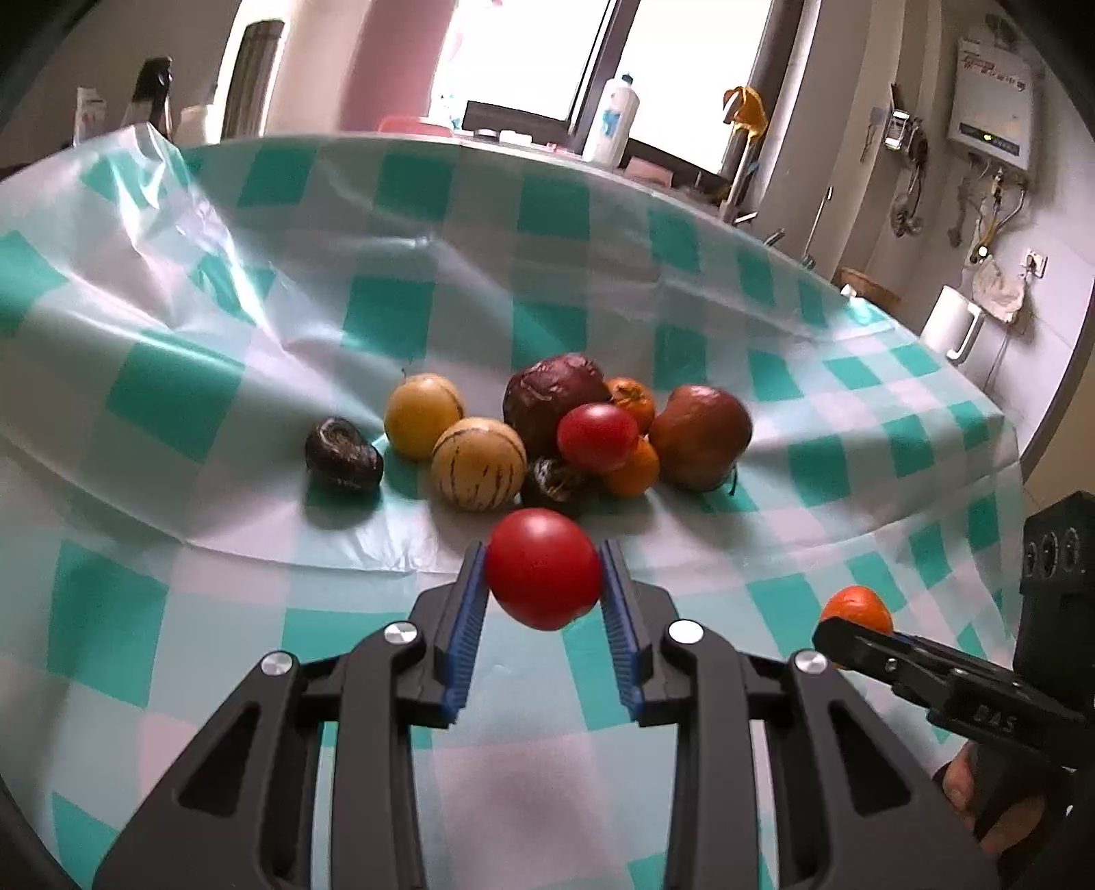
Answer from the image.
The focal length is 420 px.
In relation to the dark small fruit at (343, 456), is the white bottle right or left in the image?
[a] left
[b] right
b
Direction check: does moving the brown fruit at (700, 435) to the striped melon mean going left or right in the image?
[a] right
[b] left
b
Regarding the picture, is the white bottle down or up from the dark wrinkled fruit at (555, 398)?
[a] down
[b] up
b
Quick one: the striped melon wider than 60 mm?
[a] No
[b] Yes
a
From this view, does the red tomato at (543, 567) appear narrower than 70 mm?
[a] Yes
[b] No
a
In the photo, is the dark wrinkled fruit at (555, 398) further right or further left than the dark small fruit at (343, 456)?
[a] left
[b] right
b
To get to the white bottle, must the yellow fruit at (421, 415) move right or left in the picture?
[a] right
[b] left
a
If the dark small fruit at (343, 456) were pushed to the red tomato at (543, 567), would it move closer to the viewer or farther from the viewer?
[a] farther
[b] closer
b
